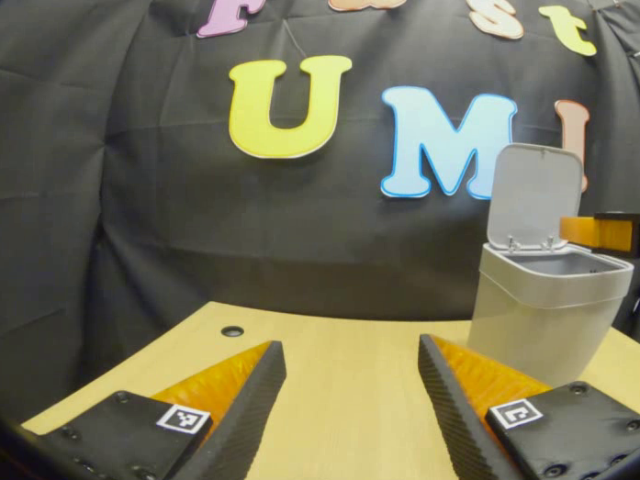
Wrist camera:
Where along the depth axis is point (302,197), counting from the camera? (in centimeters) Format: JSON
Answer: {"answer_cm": 68.0}
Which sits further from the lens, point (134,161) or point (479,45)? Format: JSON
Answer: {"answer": "point (134,161)"}
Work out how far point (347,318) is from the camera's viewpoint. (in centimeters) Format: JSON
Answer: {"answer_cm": 71.7}
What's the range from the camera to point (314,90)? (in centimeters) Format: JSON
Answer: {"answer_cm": 62.6}
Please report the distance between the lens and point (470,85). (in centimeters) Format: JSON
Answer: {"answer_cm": 56.0}
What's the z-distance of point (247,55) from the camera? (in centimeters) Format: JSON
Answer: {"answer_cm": 63.9}
